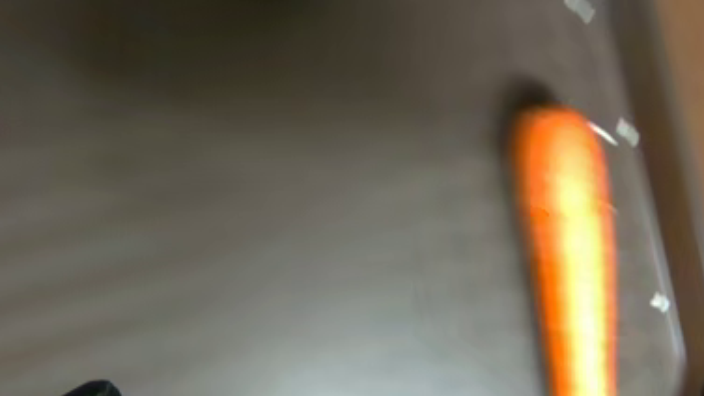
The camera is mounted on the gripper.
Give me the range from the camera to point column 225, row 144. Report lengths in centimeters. 21.0
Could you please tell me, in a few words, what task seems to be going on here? Possibly picking up a carrot
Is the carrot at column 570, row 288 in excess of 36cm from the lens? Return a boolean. false
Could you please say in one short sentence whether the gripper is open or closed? It can't be determined, because too little of the gripper is in view.
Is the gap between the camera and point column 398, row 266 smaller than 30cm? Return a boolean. true
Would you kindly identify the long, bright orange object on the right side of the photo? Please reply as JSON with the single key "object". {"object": "carrot"}
